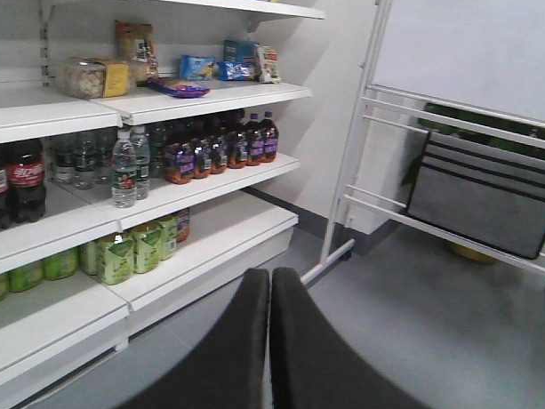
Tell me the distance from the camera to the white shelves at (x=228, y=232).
Approximately 166 cm.
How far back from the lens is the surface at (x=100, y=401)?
Approximately 114 cm.
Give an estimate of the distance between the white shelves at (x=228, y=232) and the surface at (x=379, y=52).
Approximately 83 cm.
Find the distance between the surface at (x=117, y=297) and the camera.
Approximately 122 cm.
